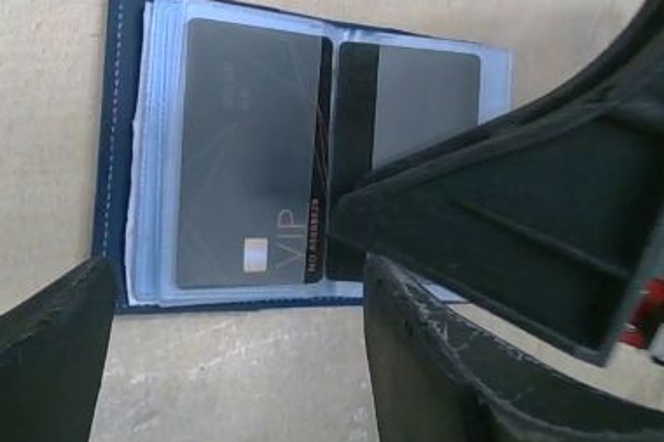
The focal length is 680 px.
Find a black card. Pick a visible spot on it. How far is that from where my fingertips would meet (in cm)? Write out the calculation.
Where the fingertips would meet: at (236, 274), depth ≈ 14.8 cm
Black card: at (255, 82), depth ≈ 22.4 cm
Forward = object depth - fingertip depth = 22.4 - 14.8 = 7.6 cm
Right of the fingertips ≈ 0.2 cm
Down from the fingertips ≈ -5.0 cm
Distance = √(forward² + right² + down²) = √(7.6² + 0.2² + (-5.0)²) = 9.1 cm
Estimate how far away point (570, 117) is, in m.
0.17
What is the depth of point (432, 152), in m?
0.22
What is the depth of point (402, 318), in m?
0.11
